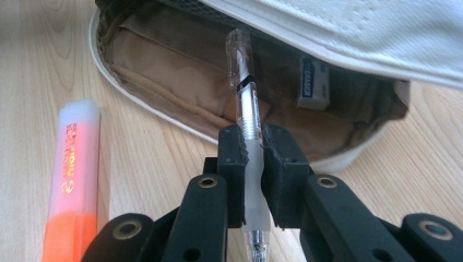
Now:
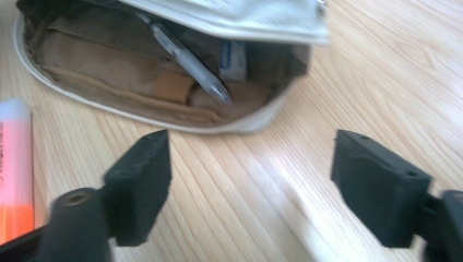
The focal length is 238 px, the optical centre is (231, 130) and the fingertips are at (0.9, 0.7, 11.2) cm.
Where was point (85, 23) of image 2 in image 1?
[156, 25]
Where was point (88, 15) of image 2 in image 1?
[160, 17]
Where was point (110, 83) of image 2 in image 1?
[177, 93]
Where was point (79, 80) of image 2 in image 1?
[146, 85]
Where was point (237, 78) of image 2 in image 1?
[317, 108]
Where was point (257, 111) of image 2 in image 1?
[340, 151]
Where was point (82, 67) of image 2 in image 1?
[150, 71]
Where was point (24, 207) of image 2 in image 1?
[90, 216]
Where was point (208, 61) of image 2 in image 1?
[284, 84]
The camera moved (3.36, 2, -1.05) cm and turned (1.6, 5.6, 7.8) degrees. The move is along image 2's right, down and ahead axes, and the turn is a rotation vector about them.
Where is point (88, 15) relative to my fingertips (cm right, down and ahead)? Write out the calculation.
In image 1: (160, 17)
Lens distortion: small
With the camera's turn undone = (160, 17) rotated by (-1.6, -5.6, -7.8) degrees = (120, 33)
Shift in x = 120 − 88 = 32 px
Pixels from centre = 120 − 231 = -111 px
Depth = (focal length × move right − pixels from centre × move ahead) ÷ shift = (238 × 3.36 − (-111) × (-1.05)) ÷ 32 = (799.68 − 116.55) ÷ 32 = 683.13 ÷ 32 = 21.3 cm
Right of the camera = (x − centre x) × depth ÷ focal length = (88 − 231) × 21.3 ÷ 238 = -12.8 cm
Down from the camera = (y − centre y) × depth ÷ focal length = (15 − 130) × 21.3 ÷ 238 = -10.3 cm
From the fingertips = (right, down, depth) − fingertips = (-12.8, -10.3, 21.3) − (0.9, 0.7, 11.2) = (-13.7, -11.0, 10.1) cm
Is that point where the fingertips would close? no
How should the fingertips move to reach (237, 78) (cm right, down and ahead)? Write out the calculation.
In image 1: (317, 108)
Lens distortion: small
With the camera's turn undone = (317, 108) rotated by (-1.6, -5.6, -7.8) degrees = (288, 106)
Shift in x = 288 − 237 = 51 px
Pixels from centre = 288 − 231 = 57 px
Depth = (focal length × move right − pixels from centre × move ahead) ÷ shift = (238 × 3.36 − 57 × (-1.05)) ÷ 51 = (799.68 − (-59.85)) ÷ 51 = 859.53 ÷ 51 = 16.9 cm
Right of the camera = (x − centre x) × depth ÷ focal length = (237 − 231) × 16.9 ÷ 238 = 0.4 cm
Down from the camera = (y − centre y) × depth ÷ focal length = (78 − 130) × 16.9 ÷ 238 = -3.7 cm
From the fingertips = (right, down, depth) − fingertips = (0.4, -3.7, 16.9) − (0.9, 0.7, 11.2) = (-0.5, -4.4, 5.7) cm
Is that point where the fingertips would close? no
